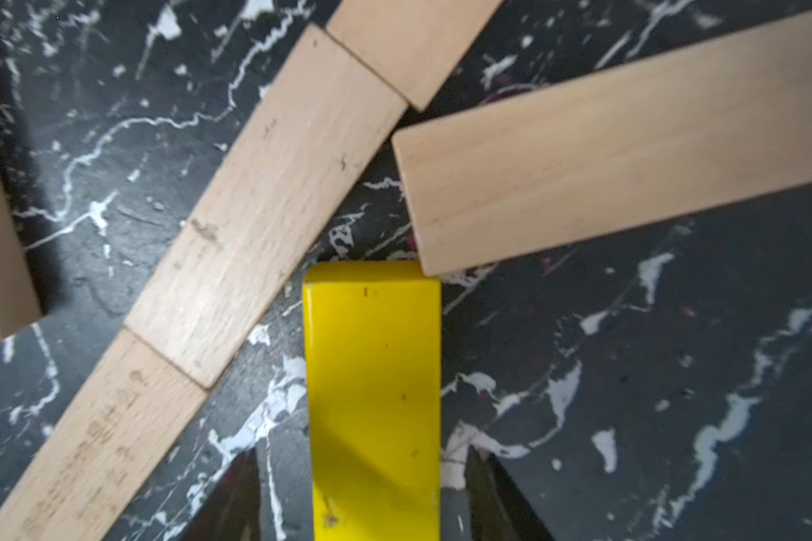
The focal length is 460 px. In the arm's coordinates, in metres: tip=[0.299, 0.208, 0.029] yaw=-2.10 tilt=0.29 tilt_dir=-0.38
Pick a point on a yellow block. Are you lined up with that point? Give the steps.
Yellow block: pixel (372, 366)
Going straight down, the gripper lands at: (370, 469)
Offset right in the picture ≈ 0.000 m
Offset up in the picture ≈ 0.021 m
Picture right, in the arm's axes = (cos(yaw), sin(yaw)) = (cos(-2.10), sin(-2.10)) = (-0.505, -0.863)
Picture up, in the arm's axes = (-sin(yaw), cos(yaw)) = (0.863, -0.505)
Move = offset right × picture right + offset up × picture up = 0.000 × (-0.505, -0.863) + 0.021 × (0.863, -0.505) = (0.018, -0.011) m
Goal = tip + move = (0.299, 0.208) + (0.018, -0.011) = (0.317, 0.197) m
Distance to move = √(0.018² + (-0.011)²) = 0.021 m
Lined up (within 0.02 m)? 0.021 ≥ 0.02, so no
